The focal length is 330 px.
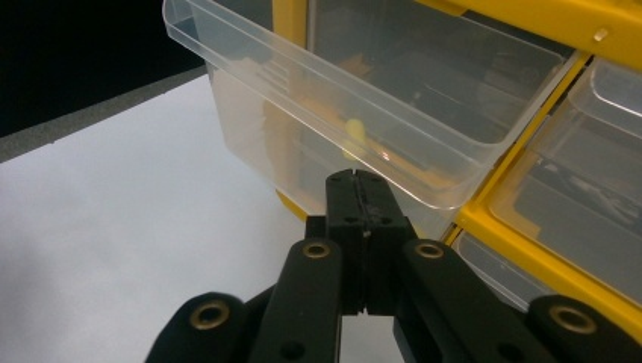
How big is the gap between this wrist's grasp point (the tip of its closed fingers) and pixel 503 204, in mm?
84

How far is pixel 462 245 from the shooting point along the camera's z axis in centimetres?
17.1

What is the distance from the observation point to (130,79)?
3.713ft

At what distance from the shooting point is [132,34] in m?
1.04

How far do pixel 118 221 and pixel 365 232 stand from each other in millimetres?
272

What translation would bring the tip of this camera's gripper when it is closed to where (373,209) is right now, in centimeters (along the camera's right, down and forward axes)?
(0.5, 0.1, -2.3)

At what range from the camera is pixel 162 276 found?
25.3cm

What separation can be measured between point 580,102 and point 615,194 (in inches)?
1.68

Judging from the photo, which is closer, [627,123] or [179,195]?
[627,123]

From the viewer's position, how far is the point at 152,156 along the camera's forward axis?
13.00 inches

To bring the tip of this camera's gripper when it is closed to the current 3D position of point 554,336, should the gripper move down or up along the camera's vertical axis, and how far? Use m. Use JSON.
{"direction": "down", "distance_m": 0.018}

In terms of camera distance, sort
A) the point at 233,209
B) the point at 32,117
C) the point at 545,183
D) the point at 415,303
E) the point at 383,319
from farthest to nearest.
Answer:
the point at 32,117
the point at 233,209
the point at 383,319
the point at 545,183
the point at 415,303

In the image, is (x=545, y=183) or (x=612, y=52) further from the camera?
(x=545, y=183)

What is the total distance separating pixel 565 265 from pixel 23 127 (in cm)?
136.7

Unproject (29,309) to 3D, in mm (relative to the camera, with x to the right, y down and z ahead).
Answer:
(-207, 91, 232)

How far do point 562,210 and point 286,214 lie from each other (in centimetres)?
20.9

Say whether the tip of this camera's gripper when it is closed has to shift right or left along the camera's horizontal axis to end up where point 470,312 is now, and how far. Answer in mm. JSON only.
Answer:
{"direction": "right", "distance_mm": 16}

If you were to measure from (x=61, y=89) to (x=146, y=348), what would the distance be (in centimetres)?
112.0

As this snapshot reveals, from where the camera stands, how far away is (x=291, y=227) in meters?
0.29

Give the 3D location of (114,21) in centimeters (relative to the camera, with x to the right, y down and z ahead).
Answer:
(-61.9, -47.9, 98.1)

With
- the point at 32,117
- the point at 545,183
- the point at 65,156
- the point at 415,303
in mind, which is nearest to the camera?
the point at 415,303

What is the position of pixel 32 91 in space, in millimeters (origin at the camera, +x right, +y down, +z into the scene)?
(-850, -265, 965)

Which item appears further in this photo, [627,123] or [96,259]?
[96,259]

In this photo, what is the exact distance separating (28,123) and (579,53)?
4.450 ft

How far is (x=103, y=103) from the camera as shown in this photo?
1.14m

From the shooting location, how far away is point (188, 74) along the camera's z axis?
1239 mm

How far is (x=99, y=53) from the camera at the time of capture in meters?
1.01
